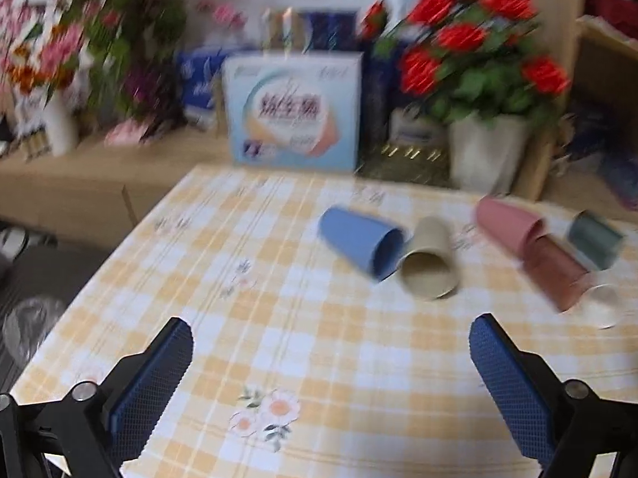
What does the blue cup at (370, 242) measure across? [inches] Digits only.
2.4
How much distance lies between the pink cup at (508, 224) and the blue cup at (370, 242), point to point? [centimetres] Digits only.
21.8
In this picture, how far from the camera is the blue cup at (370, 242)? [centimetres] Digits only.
39.9
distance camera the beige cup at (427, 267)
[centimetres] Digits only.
44.0
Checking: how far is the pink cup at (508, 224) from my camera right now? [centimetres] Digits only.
45.4
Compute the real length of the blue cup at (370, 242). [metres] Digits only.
0.117
